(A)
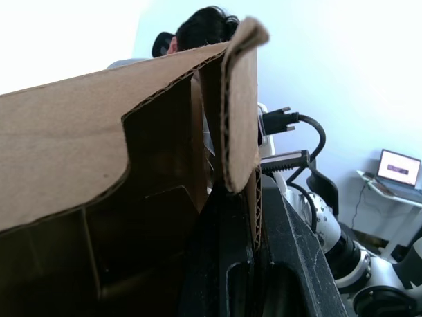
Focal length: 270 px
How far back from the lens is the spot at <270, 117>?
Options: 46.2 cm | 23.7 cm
23.7 cm

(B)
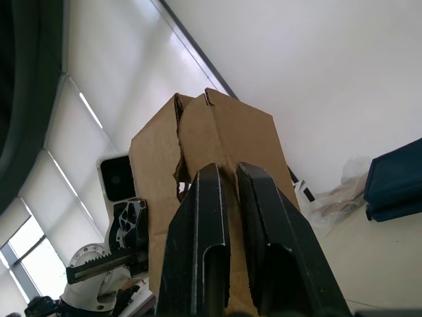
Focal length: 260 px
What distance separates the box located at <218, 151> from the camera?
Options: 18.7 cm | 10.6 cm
10.6 cm

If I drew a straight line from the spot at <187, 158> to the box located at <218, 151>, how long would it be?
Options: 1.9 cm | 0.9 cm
1.9 cm

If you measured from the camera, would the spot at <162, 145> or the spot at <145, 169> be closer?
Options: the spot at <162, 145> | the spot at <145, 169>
the spot at <162, 145>

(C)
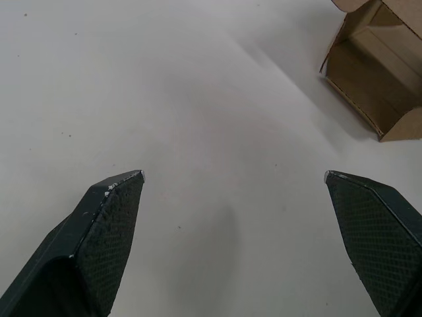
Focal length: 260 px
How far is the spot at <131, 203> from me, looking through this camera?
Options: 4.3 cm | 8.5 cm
8.5 cm

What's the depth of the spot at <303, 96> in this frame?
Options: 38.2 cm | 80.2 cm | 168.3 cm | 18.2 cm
18.2 cm

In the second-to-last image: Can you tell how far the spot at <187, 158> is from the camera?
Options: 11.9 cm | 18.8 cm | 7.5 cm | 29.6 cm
11.9 cm

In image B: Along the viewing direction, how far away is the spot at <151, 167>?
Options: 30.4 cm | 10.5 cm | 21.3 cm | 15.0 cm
15.0 cm

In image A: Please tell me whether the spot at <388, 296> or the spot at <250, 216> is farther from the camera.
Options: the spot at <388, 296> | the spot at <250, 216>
the spot at <388, 296>

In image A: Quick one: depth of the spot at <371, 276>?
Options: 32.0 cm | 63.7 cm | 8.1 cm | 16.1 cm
32.0 cm

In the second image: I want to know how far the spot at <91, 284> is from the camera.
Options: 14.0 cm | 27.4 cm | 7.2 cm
27.4 cm

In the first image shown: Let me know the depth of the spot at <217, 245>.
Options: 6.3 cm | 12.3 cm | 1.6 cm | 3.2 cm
6.3 cm

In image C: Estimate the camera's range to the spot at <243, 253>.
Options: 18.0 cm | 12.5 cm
12.5 cm

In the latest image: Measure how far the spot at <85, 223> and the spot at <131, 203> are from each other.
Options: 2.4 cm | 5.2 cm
2.4 cm

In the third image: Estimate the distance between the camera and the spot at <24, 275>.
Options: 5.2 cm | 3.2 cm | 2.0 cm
5.2 cm

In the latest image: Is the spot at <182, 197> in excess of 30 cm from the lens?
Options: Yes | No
No

